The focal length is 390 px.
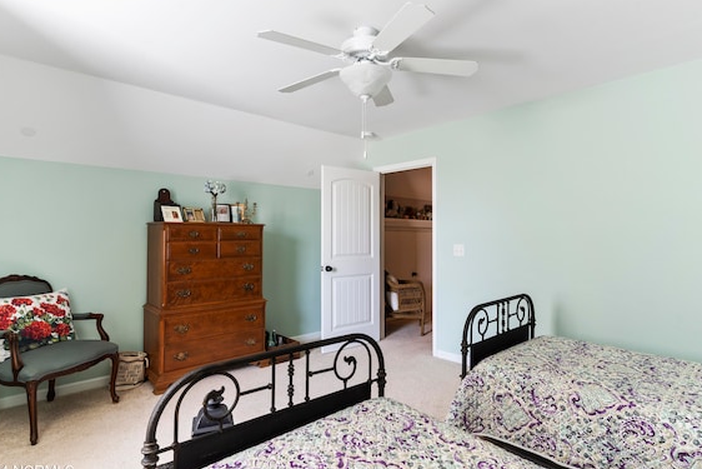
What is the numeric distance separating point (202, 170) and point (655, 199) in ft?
12.9

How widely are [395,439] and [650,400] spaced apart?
1.23 meters

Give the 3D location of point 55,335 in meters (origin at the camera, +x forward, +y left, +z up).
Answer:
(2.96, 2.19, -0.75)

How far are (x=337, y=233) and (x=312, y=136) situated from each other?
1105mm

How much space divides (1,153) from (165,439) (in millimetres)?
2452

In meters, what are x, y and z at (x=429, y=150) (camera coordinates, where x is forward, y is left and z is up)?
(4.17, -0.85, 0.91)

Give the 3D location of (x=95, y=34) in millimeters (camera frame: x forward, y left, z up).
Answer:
(2268, 1473, 1156)

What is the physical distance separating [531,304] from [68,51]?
3640mm

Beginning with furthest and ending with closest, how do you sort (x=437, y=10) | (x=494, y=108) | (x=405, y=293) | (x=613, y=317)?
(x=405, y=293) → (x=494, y=108) → (x=613, y=317) → (x=437, y=10)

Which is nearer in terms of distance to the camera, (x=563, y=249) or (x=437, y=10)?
(x=437, y=10)

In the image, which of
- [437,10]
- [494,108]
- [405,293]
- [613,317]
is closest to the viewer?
[437,10]

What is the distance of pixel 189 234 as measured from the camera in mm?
3486

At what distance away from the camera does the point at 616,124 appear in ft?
9.36

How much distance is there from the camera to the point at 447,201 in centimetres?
400

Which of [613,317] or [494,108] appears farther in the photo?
[494,108]

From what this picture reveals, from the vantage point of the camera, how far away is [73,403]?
3.07 meters

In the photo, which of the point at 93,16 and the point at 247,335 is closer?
the point at 93,16

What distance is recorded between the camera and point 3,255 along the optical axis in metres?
3.05

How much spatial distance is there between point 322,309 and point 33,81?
3076mm

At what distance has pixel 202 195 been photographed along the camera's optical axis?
4051mm

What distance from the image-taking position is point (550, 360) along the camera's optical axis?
2190 mm

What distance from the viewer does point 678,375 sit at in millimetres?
1978

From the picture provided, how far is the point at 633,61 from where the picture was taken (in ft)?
8.29
